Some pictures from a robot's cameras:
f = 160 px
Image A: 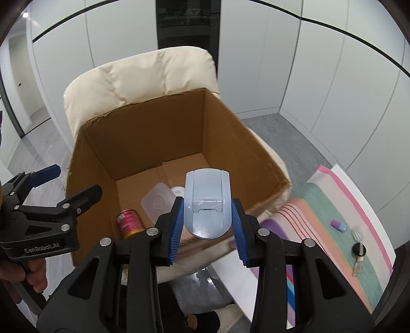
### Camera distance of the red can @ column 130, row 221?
roughly 289mm

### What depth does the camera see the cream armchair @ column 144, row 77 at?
roughly 411mm

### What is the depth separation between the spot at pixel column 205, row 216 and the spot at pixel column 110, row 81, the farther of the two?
roughly 254mm

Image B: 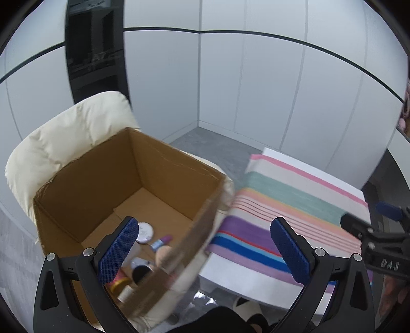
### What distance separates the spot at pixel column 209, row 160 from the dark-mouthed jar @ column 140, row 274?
roughly 1063mm

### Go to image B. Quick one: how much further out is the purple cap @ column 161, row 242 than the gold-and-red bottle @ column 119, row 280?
roughly 112mm

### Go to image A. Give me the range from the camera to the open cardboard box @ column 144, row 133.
roughly 344mm

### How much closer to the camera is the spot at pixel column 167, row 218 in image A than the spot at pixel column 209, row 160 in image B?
1173mm

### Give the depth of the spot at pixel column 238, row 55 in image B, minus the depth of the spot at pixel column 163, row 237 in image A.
899mm

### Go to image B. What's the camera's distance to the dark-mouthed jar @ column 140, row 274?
roughly 267mm

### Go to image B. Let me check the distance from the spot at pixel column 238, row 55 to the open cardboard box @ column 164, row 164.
roughly 1165mm

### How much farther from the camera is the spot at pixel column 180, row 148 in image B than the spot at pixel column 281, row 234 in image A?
1076mm

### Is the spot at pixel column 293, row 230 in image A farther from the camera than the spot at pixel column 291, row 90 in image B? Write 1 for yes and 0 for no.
0

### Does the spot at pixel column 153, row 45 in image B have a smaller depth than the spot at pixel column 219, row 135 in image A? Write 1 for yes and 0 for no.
0

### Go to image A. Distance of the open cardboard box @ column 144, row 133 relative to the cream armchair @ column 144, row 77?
roughly 211mm

